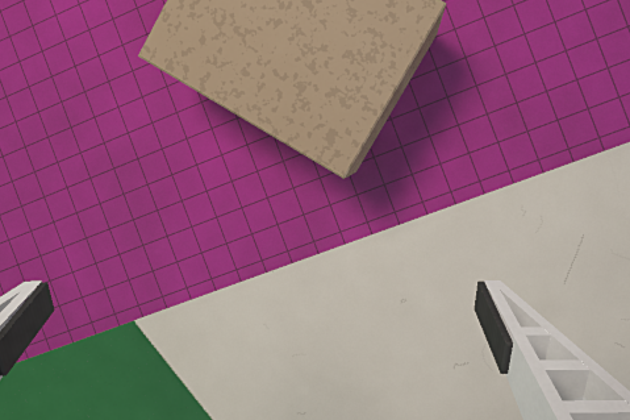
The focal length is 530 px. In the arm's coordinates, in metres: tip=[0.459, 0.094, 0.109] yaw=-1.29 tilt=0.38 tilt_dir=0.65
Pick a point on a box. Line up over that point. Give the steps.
Box: pixel (292, 32)
Where the gripper would land: (339, 213)
Offset right in the image ≈ -0.013 m
Offset up in the image ≈ 0.086 m
Image right, in the arm's axes = (cos(yaw), sin(yaw)) = (cos(-1.29), sin(-1.29)) = (0.277, -0.961)
Image up, in the arm's axes = (-sin(yaw), cos(yaw)) = (0.961, 0.277)
Move = offset right * image right + offset up * image up = -0.013 * (0.277, -0.961) + 0.086 * (0.961, 0.277) = (0.079, 0.036) m
Target = tip + move = (0.459, 0.094) + (0.079, 0.036) = (0.538, 0.130) m
Distance to move = sqrt(0.079^2 + 0.036^2) = 0.087 m
Lined up before the move (within 0.02 m)? 0.087 >= 0.02, so no
